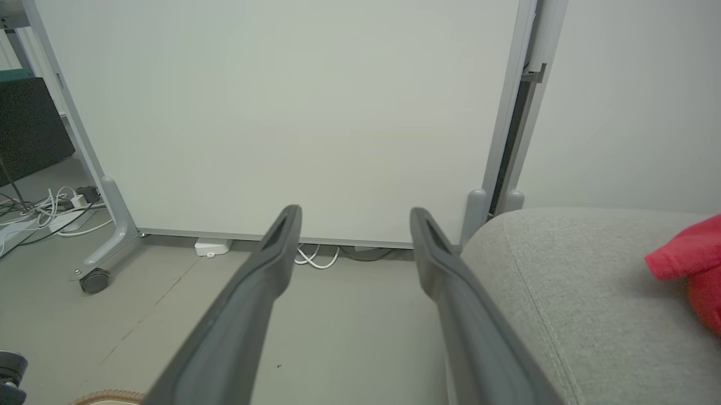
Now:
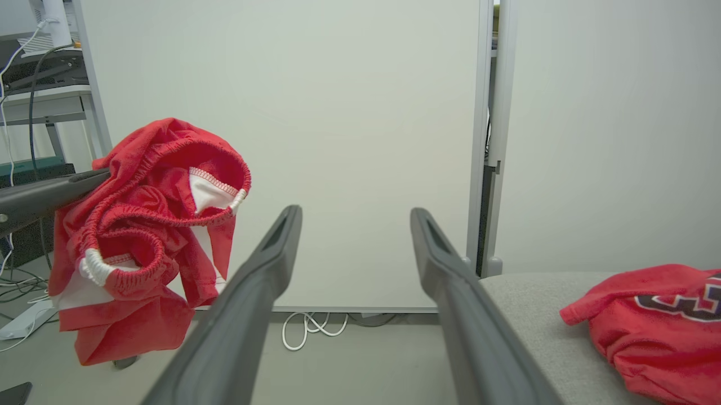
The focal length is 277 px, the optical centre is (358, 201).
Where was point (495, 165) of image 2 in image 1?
[538, 70]
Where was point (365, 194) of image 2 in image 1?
[364, 103]
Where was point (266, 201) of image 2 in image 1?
[240, 108]
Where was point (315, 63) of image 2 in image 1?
out of view
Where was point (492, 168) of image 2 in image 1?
[533, 75]
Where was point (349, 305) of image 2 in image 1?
[342, 237]
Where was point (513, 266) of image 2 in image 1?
[537, 200]
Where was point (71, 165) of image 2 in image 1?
[41, 79]
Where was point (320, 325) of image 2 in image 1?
[308, 257]
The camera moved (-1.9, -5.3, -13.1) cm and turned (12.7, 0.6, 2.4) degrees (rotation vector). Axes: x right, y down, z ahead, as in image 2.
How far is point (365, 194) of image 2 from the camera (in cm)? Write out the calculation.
Same point in image 1: (364, 103)
Lens distortion: small
Without the rotation = (364, 103) rotated by (-12.7, -0.6, -2.4) degrees = (358, 168)
Disparity in y = 168 - 194 = -26 px
Pixels from centre = 168 - 201 = -33 px
Depth = (focal length * move down - pixels from centre * move ahead) / disparity = (277 * (-5.3) - (-33) * (-13.1)) / (-26) = (-1468.1 - 432.3) / (-26) = -1900.4 / (-26) = 73.1 cm
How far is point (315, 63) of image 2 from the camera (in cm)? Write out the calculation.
Same point in image 1: out of view, so can't triangulate
Depth: about 63.6 cm
